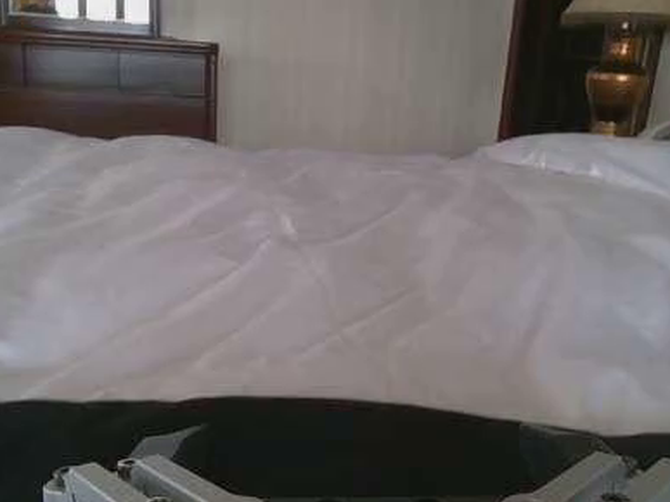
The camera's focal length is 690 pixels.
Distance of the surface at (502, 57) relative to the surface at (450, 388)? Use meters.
~3.630 m
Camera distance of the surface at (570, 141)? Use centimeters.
The depth is 145.3 cm.
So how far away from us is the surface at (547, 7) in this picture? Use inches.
Maybe 139.3 in.
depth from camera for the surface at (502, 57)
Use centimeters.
Close to 371.9 cm.
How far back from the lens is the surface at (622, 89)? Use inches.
Close to 94.8 in.
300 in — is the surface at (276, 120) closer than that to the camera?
yes
